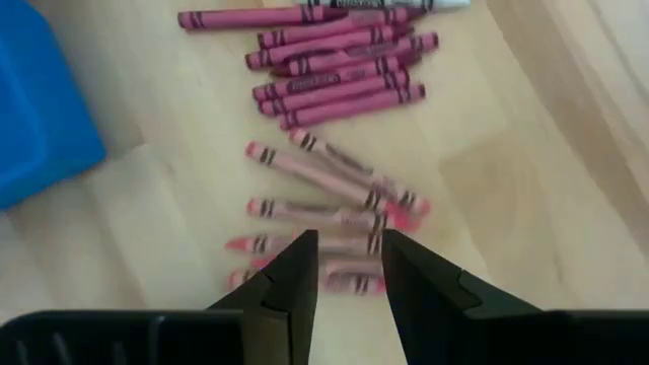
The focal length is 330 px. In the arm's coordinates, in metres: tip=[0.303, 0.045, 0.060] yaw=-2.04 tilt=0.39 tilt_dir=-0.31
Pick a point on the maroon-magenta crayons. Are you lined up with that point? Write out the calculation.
Maroon-magenta crayons: at (330, 86)
Where the gripper would land: (350, 220)
Error right in the image: about -0.011 m
Error up in the image: about 0.071 m
Image right, in the arm's axes = (cos(yaw), sin(yaw)) = (cos(-2.04), sin(-2.04)) = (-0.452, -0.892)
Image up, in the arm's axes = (-sin(yaw), cos(yaw)) = (0.892, -0.452)
Move = error right * image right + error up * image up = -0.011 * (-0.452, -0.892) + 0.071 * (0.892, -0.452) = (0.068, -0.022) m
Goal = tip + move = (0.303, 0.045) + (0.068, -0.022) = (0.371, 0.023) m
Distance to move = sqrt(0.068^2 + (-0.022)^2) = 0.071 m
Lined up (within 0.02 m)? 0.071 >= 0.02, so no
